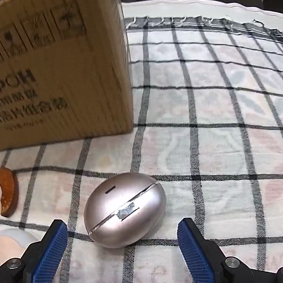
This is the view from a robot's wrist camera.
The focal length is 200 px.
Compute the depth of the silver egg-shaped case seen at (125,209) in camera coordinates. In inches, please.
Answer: 5.0 inches.
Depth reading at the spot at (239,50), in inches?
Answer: 11.2 inches.
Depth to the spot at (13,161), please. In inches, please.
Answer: 7.8 inches.
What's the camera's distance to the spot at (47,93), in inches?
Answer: 5.8 inches.
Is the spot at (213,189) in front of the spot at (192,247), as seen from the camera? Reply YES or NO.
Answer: NO.
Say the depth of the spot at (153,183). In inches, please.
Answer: 5.5 inches.
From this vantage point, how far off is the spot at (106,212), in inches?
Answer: 5.0 inches.
